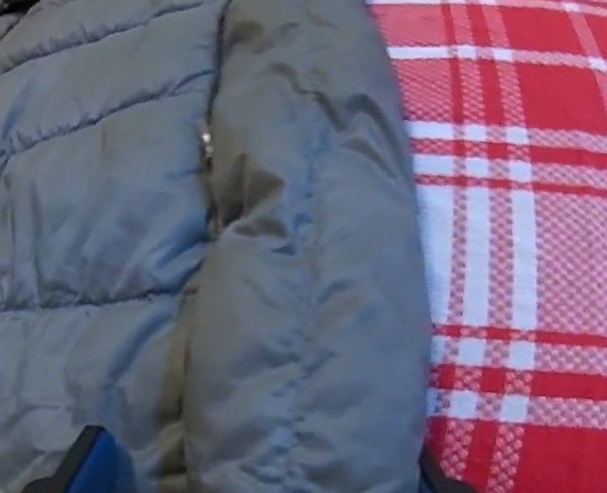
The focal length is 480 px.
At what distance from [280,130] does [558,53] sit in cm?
11.8

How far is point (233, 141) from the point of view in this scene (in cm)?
13.5

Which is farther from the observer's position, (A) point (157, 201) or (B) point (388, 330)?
(A) point (157, 201)

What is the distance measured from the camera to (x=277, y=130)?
0.13 meters

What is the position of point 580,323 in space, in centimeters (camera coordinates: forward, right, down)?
(11.6, 7.7, 1.8)

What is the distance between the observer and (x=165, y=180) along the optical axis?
0.15 metres

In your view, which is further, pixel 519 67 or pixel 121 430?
pixel 519 67

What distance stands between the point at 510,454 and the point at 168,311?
103mm

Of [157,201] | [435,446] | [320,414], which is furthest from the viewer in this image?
[157,201]

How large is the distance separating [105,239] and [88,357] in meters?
0.04

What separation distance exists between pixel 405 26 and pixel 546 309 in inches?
4.95

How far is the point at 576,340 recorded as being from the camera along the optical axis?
114 millimetres

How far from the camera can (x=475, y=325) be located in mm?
123

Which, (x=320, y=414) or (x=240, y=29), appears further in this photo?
(x=240, y=29)

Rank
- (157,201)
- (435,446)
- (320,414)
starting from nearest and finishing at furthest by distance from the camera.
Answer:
(320,414) < (435,446) < (157,201)

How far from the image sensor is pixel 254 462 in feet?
0.28

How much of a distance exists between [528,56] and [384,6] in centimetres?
6.6

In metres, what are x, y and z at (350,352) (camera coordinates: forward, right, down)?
(0.095, 0.010, 0.021)

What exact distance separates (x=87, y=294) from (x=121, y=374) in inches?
1.28

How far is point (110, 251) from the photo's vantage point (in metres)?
0.15

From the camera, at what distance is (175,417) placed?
115 millimetres

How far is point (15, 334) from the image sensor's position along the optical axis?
5.60 inches

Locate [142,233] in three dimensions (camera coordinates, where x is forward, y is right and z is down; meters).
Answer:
(0.145, -0.051, -0.005)
